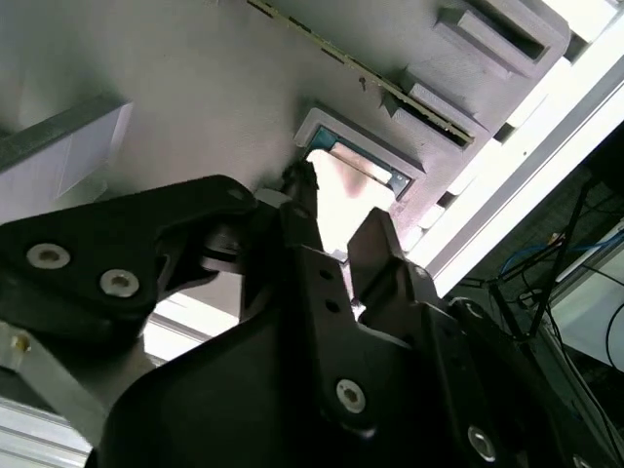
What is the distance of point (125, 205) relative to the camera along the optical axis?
0.088m

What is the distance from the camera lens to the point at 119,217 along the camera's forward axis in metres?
0.084

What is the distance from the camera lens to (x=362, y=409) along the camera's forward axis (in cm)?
6.5

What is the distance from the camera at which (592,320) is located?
3.843 ft

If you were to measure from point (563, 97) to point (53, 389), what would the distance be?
199 millimetres

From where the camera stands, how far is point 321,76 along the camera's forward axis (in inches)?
6.20

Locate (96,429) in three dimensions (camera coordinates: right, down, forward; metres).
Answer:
(-0.034, 0.031, 0.060)

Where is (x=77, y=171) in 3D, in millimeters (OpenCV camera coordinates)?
(-92, -24, 151)

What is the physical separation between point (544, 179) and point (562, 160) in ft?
0.037

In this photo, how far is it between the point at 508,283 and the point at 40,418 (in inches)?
48.32

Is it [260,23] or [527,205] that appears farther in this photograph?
[527,205]

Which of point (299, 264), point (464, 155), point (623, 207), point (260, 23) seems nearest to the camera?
point (299, 264)

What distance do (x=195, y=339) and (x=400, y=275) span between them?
17.7cm

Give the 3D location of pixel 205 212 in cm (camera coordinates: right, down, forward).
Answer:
(-2.7, -0.5, 10.0)

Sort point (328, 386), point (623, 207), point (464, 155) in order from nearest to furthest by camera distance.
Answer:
point (328, 386)
point (464, 155)
point (623, 207)

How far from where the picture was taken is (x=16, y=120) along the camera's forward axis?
17.4 centimetres

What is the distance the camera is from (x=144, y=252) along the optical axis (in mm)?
80

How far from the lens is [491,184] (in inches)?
7.34

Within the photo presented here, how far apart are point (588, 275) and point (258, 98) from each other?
1237mm

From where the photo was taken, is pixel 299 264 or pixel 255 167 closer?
pixel 299 264

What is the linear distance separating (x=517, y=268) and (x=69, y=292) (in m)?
1.158

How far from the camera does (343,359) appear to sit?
7.3 cm

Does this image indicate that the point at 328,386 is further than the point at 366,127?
No
